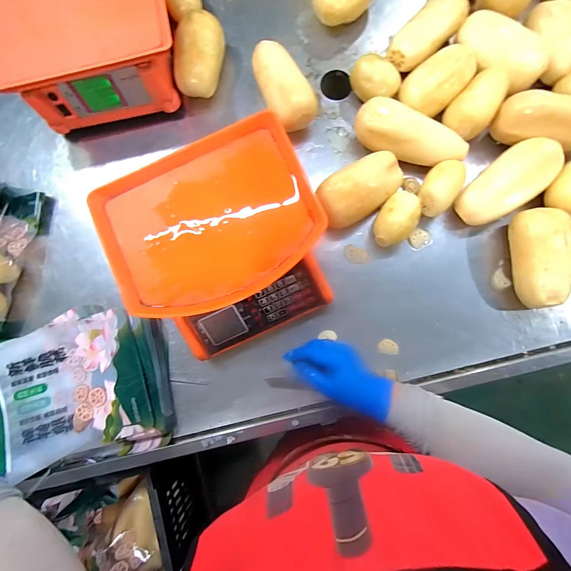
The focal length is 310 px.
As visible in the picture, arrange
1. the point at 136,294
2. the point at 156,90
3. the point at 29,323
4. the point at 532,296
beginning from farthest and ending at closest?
the point at 29,323
the point at 156,90
the point at 532,296
the point at 136,294

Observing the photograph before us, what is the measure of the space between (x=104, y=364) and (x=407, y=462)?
0.463m

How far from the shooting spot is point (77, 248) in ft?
1.819

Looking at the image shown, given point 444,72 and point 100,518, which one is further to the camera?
point 100,518

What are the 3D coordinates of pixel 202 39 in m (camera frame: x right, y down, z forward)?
(-0.140, -0.418, 0.520)

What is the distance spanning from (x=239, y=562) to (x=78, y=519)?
1.479 ft

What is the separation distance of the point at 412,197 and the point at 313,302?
224mm

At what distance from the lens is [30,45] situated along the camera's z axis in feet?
1.511

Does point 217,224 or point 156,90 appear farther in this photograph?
point 156,90

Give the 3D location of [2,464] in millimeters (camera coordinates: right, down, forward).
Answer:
(-455, 288, 493)

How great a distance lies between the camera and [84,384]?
0.493m

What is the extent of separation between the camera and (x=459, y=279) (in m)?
0.504

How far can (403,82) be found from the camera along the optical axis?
50.3cm

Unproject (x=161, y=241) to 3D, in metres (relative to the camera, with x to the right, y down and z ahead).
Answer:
(-0.171, -0.060, 0.423)

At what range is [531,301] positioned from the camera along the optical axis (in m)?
0.462

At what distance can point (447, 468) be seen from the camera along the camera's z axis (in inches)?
9.35

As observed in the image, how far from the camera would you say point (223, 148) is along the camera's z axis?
427 mm

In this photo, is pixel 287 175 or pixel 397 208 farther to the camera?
pixel 397 208

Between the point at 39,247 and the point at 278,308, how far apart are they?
1.507 feet

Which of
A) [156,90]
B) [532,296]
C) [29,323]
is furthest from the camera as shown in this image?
[29,323]

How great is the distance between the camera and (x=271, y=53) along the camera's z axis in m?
0.505

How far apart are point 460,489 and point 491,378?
31.3 cm

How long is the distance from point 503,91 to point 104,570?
982 mm
